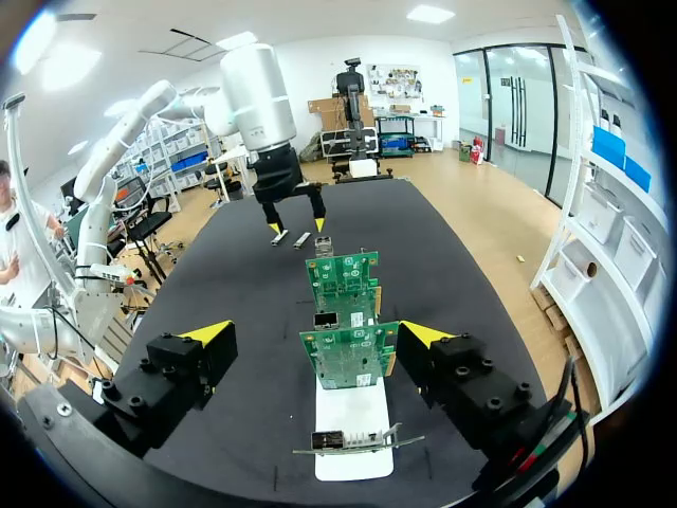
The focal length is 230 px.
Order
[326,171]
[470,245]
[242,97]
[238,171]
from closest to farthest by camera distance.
[242,97] → [470,245] → [238,171] → [326,171]

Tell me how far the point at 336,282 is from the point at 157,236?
3.269 meters

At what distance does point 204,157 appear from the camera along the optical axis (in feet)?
10.903

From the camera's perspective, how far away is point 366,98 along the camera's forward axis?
2861mm

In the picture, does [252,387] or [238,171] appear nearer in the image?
[252,387]

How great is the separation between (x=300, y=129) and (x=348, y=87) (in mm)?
1754

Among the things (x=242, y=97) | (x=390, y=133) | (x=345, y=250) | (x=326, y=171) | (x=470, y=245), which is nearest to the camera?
(x=242, y=97)

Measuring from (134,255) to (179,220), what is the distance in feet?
2.821

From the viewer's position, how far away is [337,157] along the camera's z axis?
3.129 meters

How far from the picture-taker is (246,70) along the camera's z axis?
0.248 m

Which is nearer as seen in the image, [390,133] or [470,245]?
[470,245]

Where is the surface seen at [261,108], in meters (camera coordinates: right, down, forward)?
(-0.098, -0.217, 0.293)

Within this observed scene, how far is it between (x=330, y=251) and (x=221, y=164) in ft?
7.443

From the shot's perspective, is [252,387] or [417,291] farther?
[417,291]

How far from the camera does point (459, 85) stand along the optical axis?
9.406ft

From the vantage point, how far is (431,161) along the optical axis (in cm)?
311.1

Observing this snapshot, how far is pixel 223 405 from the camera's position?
0.688 feet

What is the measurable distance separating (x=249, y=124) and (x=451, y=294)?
42.5 cm

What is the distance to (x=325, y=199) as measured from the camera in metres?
0.644

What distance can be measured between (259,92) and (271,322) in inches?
14.13

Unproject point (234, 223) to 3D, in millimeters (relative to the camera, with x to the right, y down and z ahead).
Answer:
(-263, -66, 612)

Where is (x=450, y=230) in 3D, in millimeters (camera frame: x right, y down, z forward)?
(279, -37, 441)

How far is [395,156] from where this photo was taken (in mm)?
3397
